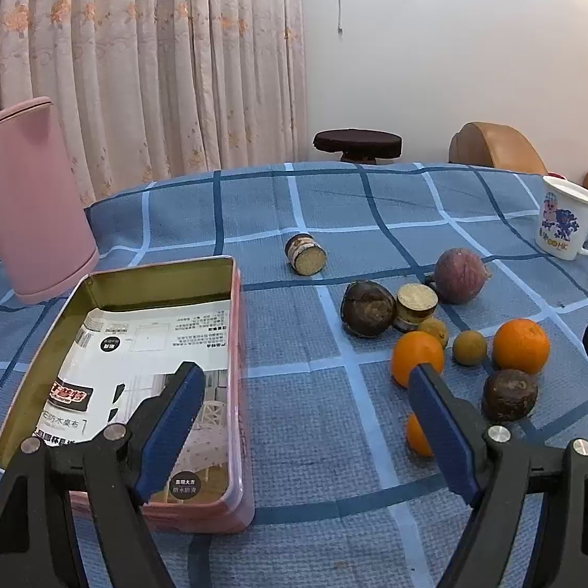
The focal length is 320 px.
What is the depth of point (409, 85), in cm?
209.6
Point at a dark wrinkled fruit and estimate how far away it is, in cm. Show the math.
Pixel: (369, 307)
Edges: (361, 337), (374, 282)
Size in the image = sqrt((374 - 361)**2 + (337 - 282)**2) = 57 px
True size ~ 4.3 cm
Depth = focal length * true size / size in the image = 320 * 4.3 / 57 = 24.1 cm
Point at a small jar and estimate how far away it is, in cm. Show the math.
Pixel: (305, 254)
Edges: (289, 239), (319, 271)
Size in the image = sqrt((319 - 289)**2 + (271 - 239)**2) = 44 px
True size ~ 4.3 cm
Depth = focal length * true size / size in the image = 320 * 4.3 / 44 = 31.3 cm
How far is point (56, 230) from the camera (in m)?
0.283
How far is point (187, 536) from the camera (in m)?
0.119
